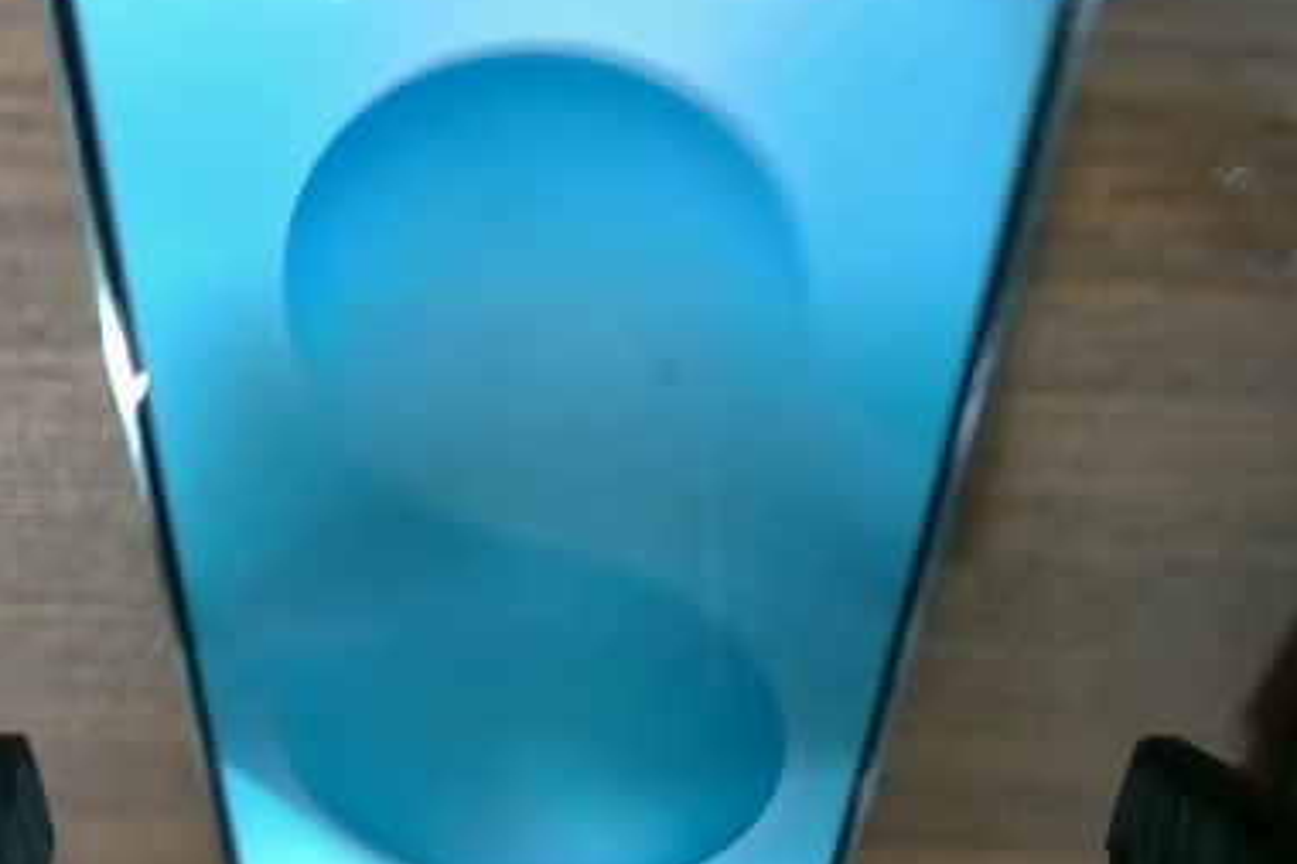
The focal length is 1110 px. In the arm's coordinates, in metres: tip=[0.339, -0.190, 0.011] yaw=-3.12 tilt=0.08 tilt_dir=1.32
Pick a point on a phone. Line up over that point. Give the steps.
Phone: at (564, 70)
Going straight down, the gripper lands at: (586, 685)
Error right in the picture ≈ -0.002 m
Error up in the picture ≈ 0.059 m
Picture right, in the arm's axes = (cos(yaw), sin(yaw)) = (cos(-3.12), sin(-3.12)) = (-1.000, -0.022)
Picture up, in the arm's axes = (-sin(yaw), cos(yaw)) = (0.022, -1.000)
Move = error right × picture right + error up × picture up = -0.002 × (-1.000, -0.022) + 0.059 × (0.022, -1.000) = (0.003, -0.059) m
New position = tip + move = (0.339, -0.190) + (0.003, -0.059) = (0.342, -0.249) m
Length of the move = √(0.003² + (-0.059)²) = 0.059 m
Lined up before moving (within 0.02 m)? 0.059 ≥ 0.02, so no
